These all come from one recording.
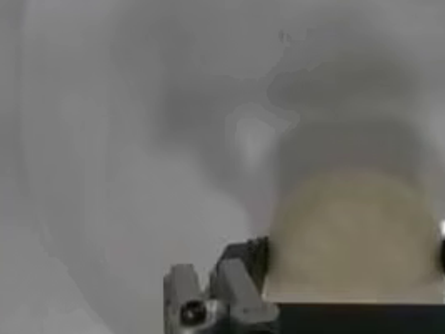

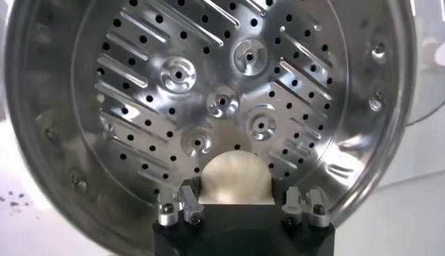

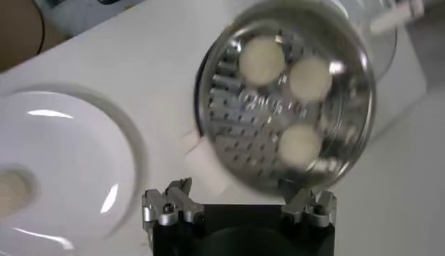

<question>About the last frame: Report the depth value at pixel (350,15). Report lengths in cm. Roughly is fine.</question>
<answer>63</answer>
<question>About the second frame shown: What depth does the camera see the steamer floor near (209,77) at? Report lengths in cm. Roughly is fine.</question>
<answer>23</answer>
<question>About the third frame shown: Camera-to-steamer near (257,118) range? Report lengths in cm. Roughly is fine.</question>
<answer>41</answer>
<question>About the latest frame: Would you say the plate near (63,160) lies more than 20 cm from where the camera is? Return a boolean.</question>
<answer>true</answer>
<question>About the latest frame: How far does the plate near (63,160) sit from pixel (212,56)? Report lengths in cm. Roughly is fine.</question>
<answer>37</answer>
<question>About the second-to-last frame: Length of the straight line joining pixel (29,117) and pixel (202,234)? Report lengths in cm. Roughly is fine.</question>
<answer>14</answer>
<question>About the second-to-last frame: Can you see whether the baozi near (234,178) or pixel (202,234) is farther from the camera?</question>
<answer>baozi near (234,178)</answer>
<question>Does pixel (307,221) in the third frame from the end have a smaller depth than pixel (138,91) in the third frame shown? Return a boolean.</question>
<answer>true</answer>
